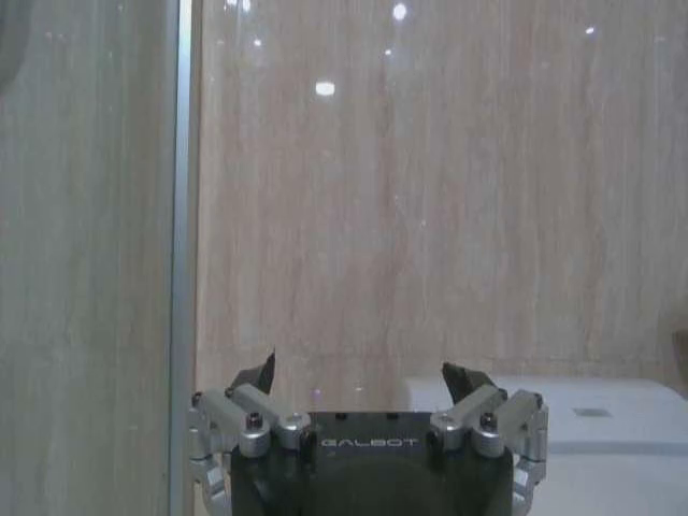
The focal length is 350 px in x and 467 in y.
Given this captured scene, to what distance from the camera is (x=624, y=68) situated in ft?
2.260

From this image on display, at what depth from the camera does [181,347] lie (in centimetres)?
59.7

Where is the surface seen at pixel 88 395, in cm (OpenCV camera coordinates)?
(-44.5, 17.1, 60.8)

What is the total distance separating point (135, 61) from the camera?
64.0cm

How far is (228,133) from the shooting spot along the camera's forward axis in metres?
0.670

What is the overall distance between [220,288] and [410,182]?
1.282 ft

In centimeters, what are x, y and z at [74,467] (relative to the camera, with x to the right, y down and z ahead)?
(-45.8, 25.9, 59.4)

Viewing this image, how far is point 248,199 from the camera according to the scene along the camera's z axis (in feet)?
2.178

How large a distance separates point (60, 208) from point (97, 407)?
0.279 m

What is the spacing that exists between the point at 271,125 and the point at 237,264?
0.696 ft

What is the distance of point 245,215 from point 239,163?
0.076m

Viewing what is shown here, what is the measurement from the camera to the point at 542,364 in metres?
0.666

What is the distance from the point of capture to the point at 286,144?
2.215 feet

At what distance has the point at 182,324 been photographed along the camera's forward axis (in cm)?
59.9

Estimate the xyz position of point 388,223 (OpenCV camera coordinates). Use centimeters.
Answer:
(8.5, -6.0, 67.9)

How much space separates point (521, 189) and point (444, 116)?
0.186 m

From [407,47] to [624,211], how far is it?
19.19 inches

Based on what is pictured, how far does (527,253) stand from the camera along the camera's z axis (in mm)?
676
